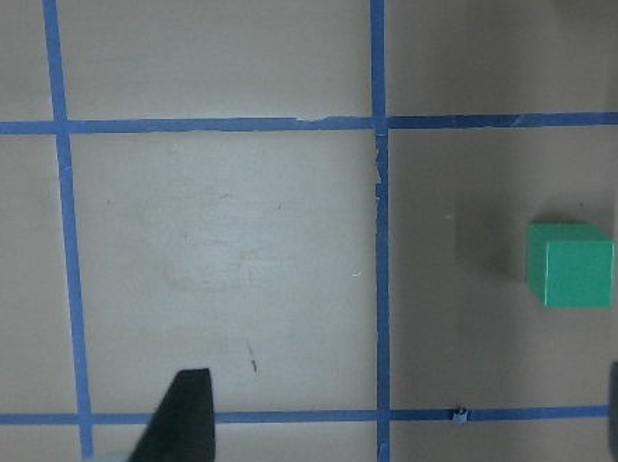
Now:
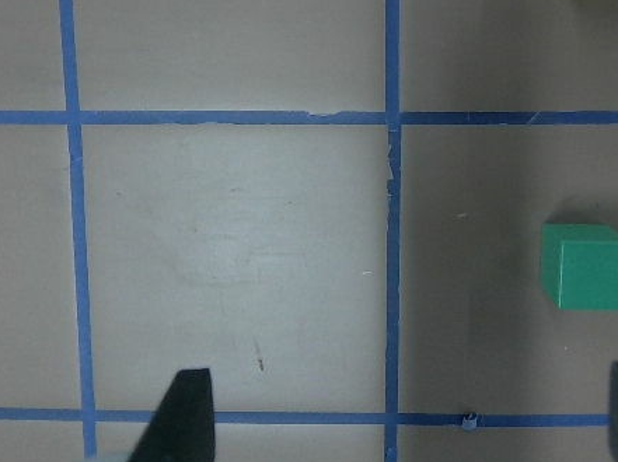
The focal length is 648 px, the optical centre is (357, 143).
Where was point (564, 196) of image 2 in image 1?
[548, 197]
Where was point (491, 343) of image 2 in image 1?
[479, 341]
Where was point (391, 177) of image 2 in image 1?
[379, 180]
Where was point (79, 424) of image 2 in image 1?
[75, 428]
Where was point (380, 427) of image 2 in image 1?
[373, 424]
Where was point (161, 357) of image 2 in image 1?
[155, 361]
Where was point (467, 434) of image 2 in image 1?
[458, 428]
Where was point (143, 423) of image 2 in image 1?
[141, 425]
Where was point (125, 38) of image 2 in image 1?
[112, 48]
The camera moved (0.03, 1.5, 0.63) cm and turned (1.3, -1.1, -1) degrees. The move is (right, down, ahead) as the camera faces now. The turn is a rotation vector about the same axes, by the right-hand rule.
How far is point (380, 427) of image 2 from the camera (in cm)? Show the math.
Same point in image 1: (373, 424)
Lens distortion: small
Corrected for the turn = (373, 424) rotated by (-1.3, 1.1, 1) degrees = (381, 442)
Disparity in y = 442 - 427 = 15 px
Pixels from centre = 442 - 143 = 299 px
Depth = (focal length * move down - pixels from centre * move ahead) / disparity = (648 * 1.5 - 299 * 0.63) / 15 = (972 - 188.37) / 15 = 783.63 / 15 = 52.2 cm
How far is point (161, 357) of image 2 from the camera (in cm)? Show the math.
Same point in image 1: (155, 361)
Lens distortion: small
Corrected for the turn = (155, 361) rotated by (-1.3, 1.1, 1) degrees = (163, 373)
Disparity in y = 373 - 357 = 16 px
Pixels from centre = 373 - 143 = 230 px
Depth = (focal length * move down - pixels from centre * move ahead) / disparity = (648 * 1.5 - 230 * 0.63) / 16 = (972 - 144.9) / 16 = 827.1 / 16 = 51.7 cm
